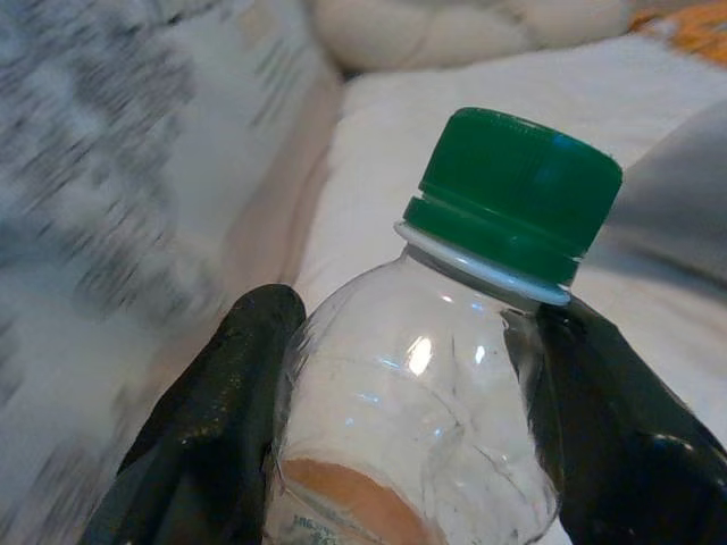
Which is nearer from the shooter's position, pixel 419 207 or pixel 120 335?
pixel 419 207

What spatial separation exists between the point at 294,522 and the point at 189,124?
0.404 meters

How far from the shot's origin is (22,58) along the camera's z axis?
0.255m

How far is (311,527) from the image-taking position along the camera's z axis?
0.074 meters

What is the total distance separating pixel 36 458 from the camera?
0.688 ft

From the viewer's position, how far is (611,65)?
891 mm

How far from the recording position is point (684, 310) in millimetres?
380

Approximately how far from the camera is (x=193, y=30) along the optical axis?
45.5 cm

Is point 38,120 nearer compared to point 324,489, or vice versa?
point 324,489

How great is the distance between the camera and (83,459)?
23.2 cm

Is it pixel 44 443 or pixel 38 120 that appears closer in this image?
pixel 44 443

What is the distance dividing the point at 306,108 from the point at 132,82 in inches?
17.87

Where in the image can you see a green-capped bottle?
(456, 387)

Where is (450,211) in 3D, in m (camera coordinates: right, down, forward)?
(0.013, -0.010, 0.072)

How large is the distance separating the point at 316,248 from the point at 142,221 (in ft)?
0.758

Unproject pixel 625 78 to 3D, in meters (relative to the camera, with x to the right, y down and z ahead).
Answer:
(0.471, -0.360, 0.839)

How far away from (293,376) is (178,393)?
0.019 meters

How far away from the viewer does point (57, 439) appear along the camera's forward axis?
221 mm
